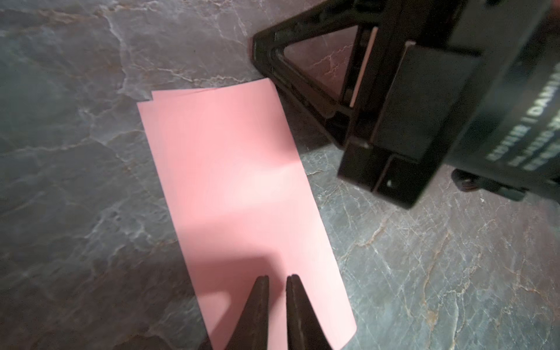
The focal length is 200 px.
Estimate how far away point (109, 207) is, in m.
0.08
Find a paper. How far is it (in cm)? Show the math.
Location: (248, 222)
Opposite edges: (179, 242), (313, 199)
Size in the image = sqrt((313 - 179)**2 + (242 - 199)**2) = 141 px
Actual size ~ 7.5 cm
Distance from the camera = focal length * actual size / size in the image = 200 * 7.5 / 141 = 10.6 cm
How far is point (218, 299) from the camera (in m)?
0.09
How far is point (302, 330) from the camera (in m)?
0.06
